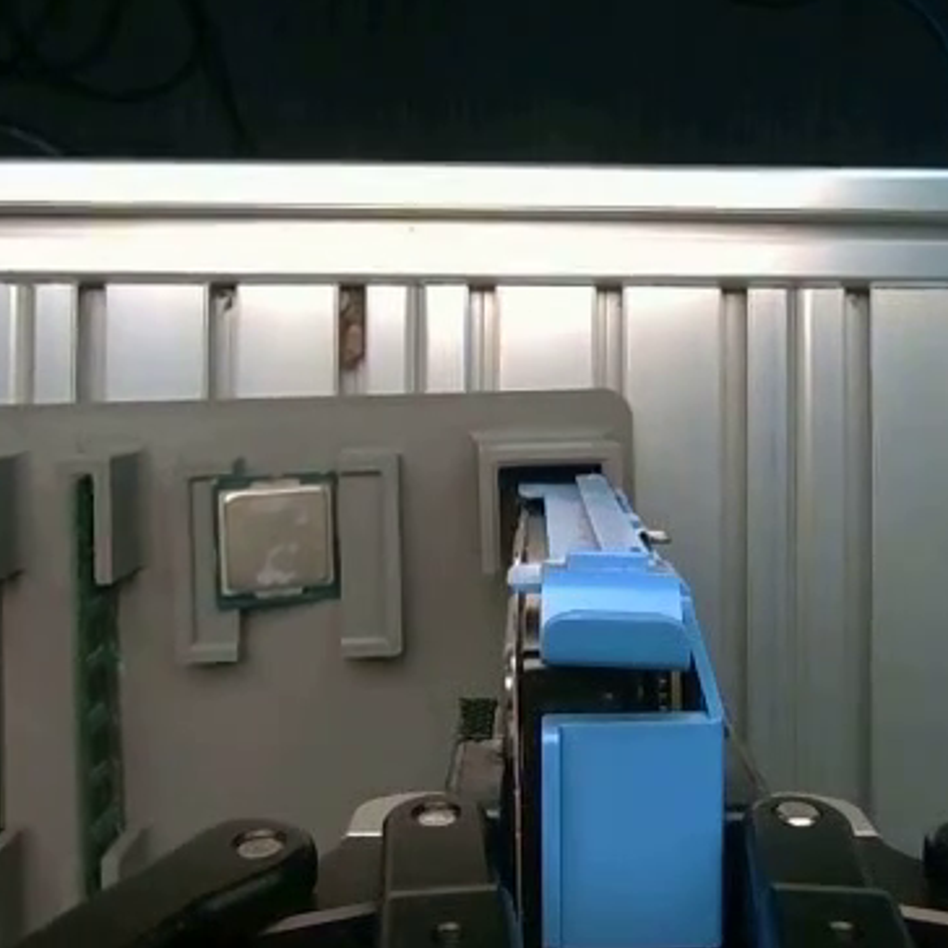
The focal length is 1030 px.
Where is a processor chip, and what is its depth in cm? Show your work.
Location: (274, 524)
Edges: (273, 481), (278, 603)
Size in the image = √((278 − 273)² + (603 − 481)²) = 122 px
True size ≈ 3.6 cm
Depth = focal length × true size / size in the image = 1030 × 3.6 / 122 = 30.4 cm
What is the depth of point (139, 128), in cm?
113.0
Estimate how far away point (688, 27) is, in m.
1.183
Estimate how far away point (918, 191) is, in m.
0.330
